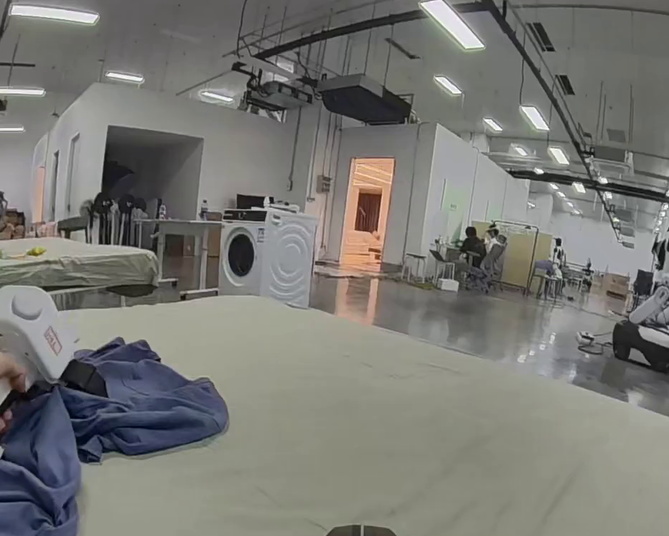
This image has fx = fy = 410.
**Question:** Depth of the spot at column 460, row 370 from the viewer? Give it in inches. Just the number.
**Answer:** 34.1

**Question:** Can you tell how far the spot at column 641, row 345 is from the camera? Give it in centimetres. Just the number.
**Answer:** 303.7

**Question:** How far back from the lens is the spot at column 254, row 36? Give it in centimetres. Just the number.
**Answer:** 639.9

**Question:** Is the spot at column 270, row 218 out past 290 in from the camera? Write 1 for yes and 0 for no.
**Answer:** 0

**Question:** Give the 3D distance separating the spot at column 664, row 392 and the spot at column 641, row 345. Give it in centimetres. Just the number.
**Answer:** 82.4

